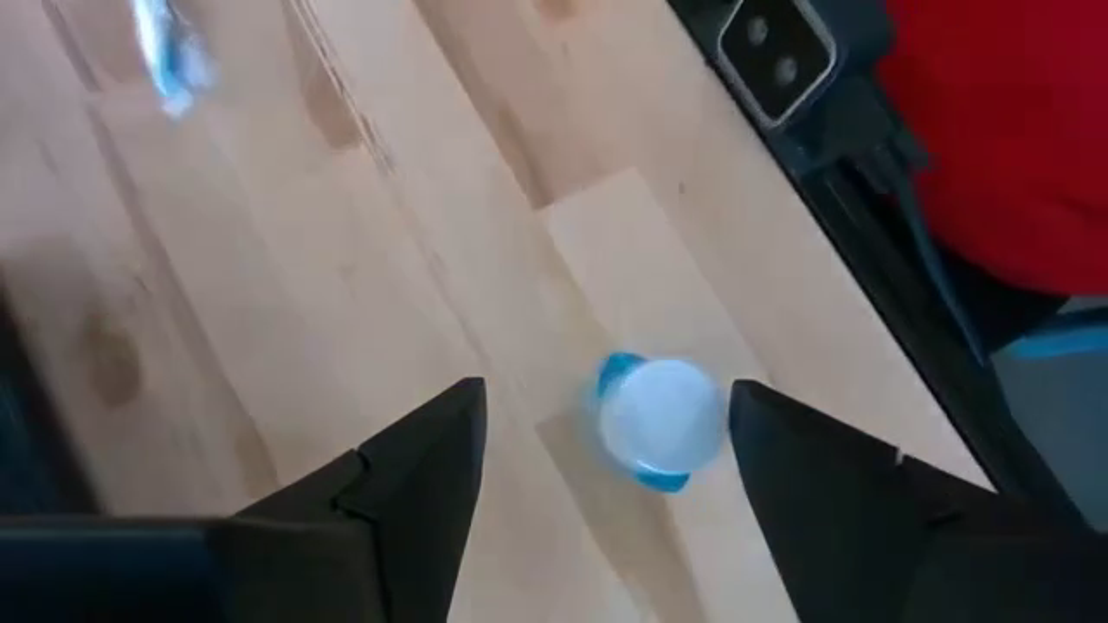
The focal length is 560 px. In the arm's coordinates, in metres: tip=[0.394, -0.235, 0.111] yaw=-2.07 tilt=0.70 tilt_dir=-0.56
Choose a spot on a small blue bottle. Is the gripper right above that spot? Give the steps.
Small blue bottle: pixel (660, 421)
Going straight down, the gripper lands at: (572, 462)
Error right in the image ≈ 0.013 m
Error up in the image ≈ 0.000 m
Image right, in the arm's axes = (cos(yaw), sin(yaw)) = (cos(-2.07), sin(-2.07)) = (-0.479, -0.878)
Image up, in the arm's axes = (-sin(yaw), cos(yaw)) = (0.878, -0.479)
Move = error right × image right + error up × image up = 0.013 × (-0.479, -0.878) + 0.000 × (0.878, -0.479) = (-0.006, -0.011) m
New position = tip + move = (0.394, -0.235) + (-0.006, -0.011) = (0.388, -0.246) m
Length of the move = √((-0.006)² + (-0.011)²) = 0.013 m
Lined up (within 0.02 m)? 0.013 < 0.02, so yes
